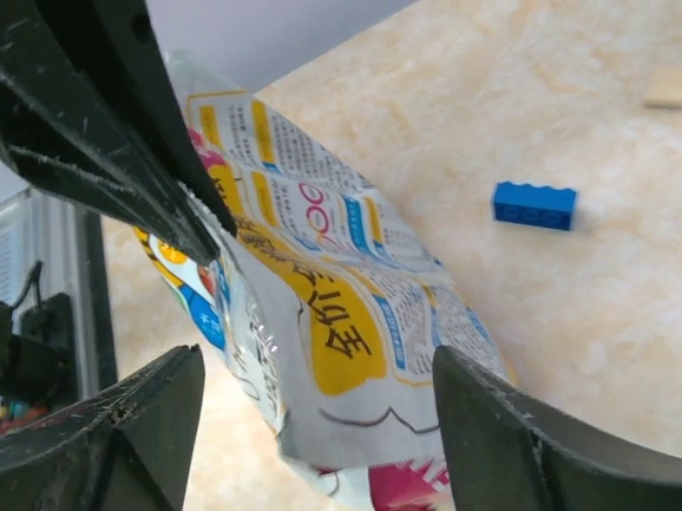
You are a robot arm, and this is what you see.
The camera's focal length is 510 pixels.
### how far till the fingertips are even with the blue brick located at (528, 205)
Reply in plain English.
The axial distance from the jaws to the blue brick located at (528, 205) is 23.5 cm.

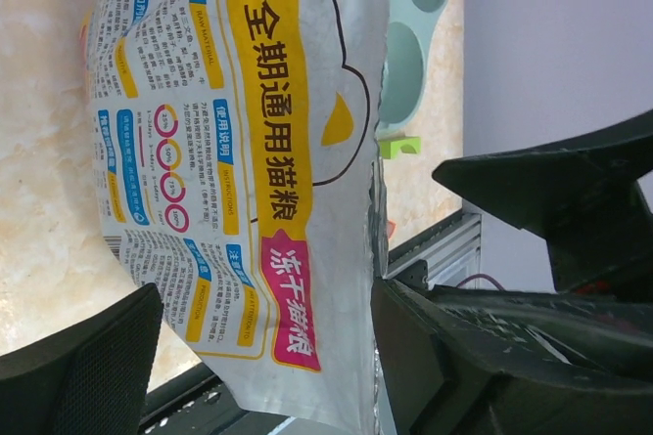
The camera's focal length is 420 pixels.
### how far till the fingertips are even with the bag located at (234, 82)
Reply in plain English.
The axial distance from the jaws to the bag located at (234, 82) is 12.1 cm.

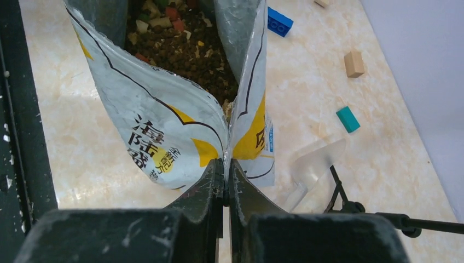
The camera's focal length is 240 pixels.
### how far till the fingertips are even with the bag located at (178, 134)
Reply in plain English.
The axial distance from the jaws to the bag located at (178, 134) is 2.1 cm.

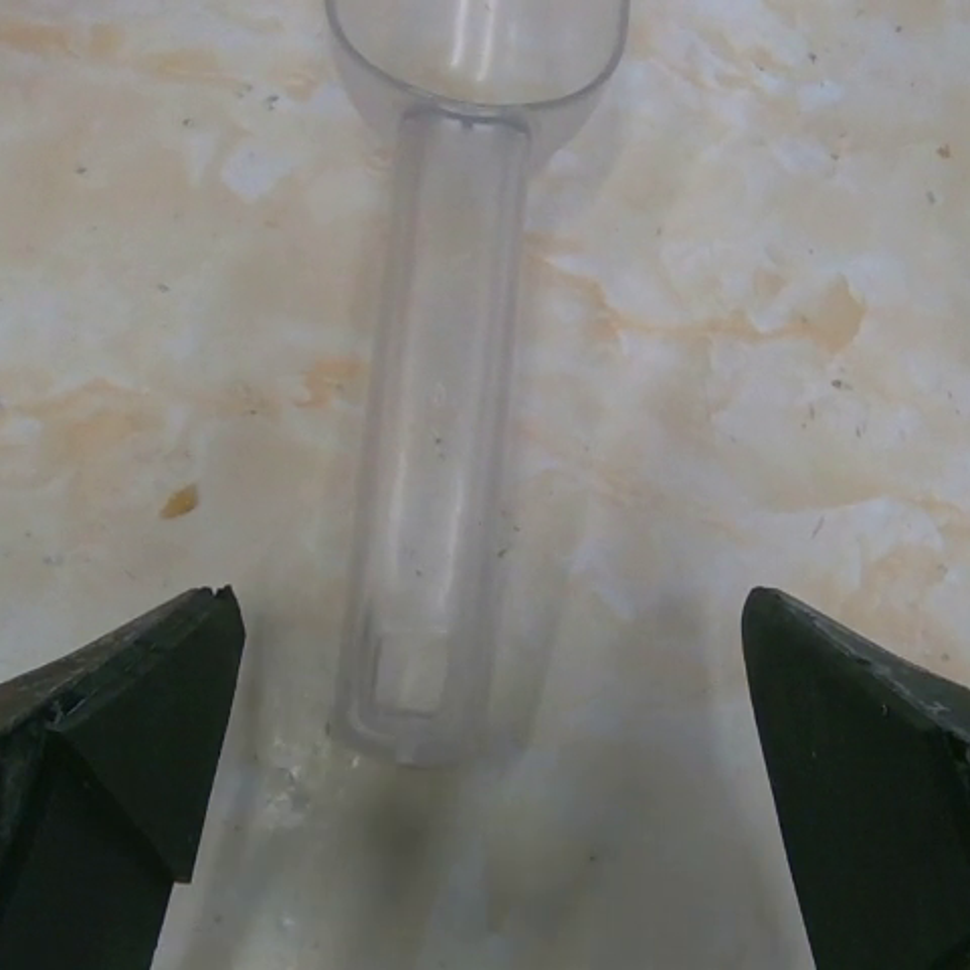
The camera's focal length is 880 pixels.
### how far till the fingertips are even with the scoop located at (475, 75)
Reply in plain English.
The axial distance from the jaws to the scoop located at (475, 75) is 13.3 cm.

